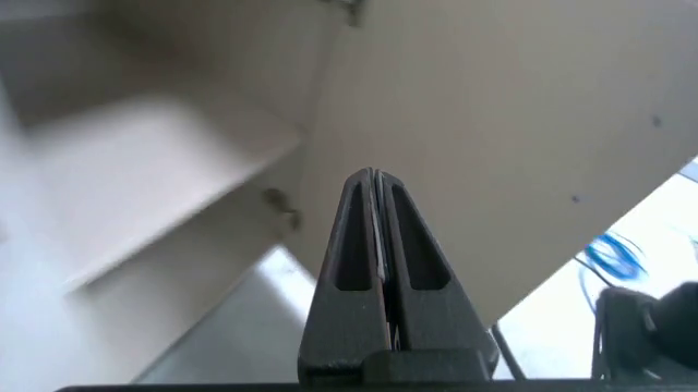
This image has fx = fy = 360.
In this image, pixel (187, 344) is behind pixel (49, 92) by roughly 20 centimeters.
In this image, pixel (243, 313) is behind pixel (176, 120) by roughly 25 centimeters.
In this image, pixel (157, 252) is behind pixel (484, 267) by roughly 11 centimeters.
From the viewpoint of this photo, pixel (177, 262) is 63 centimeters away.
The Euclidean distance from pixel (243, 313) to pixel (157, 252) measures 23 centimeters.
